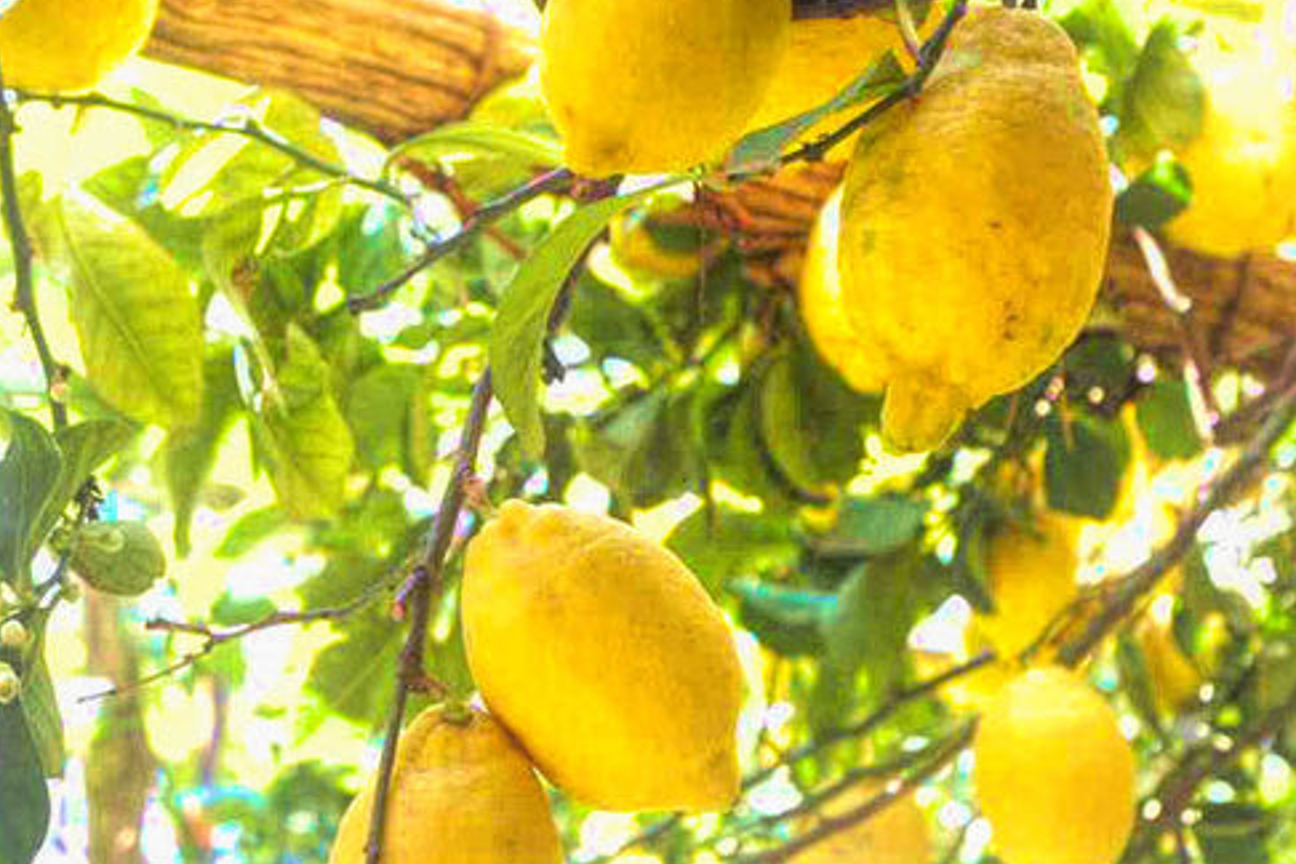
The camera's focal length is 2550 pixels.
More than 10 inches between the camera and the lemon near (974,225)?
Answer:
yes
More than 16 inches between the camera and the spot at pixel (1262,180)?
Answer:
yes
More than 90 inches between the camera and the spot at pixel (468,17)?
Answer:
no
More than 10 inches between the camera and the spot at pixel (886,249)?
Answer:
yes
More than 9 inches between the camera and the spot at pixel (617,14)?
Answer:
yes
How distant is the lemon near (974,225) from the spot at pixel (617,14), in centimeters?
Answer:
9.3 centimeters
